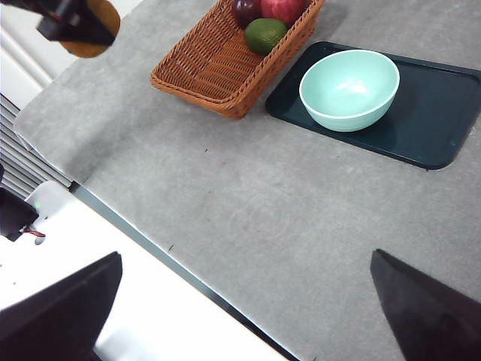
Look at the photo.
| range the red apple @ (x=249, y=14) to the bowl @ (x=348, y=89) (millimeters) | 234 |
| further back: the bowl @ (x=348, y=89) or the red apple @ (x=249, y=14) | red apple |
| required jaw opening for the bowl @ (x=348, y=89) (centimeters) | 12 |
